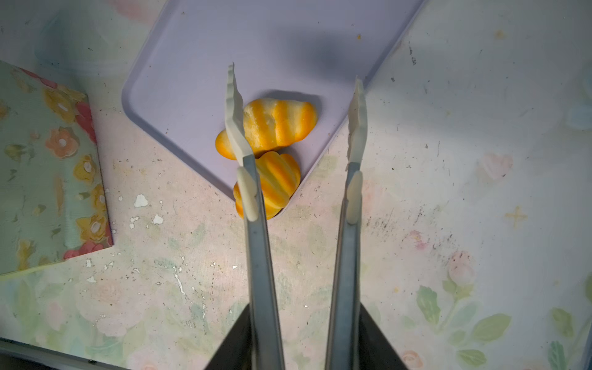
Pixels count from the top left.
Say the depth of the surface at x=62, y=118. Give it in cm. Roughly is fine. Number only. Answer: 26
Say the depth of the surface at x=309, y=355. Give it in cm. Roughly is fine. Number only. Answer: 30
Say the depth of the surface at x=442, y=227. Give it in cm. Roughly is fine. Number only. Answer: 27
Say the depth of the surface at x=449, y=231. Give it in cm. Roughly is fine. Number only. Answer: 27
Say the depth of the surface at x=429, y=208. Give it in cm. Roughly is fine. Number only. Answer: 27
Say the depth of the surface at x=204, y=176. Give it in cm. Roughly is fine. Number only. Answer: 28
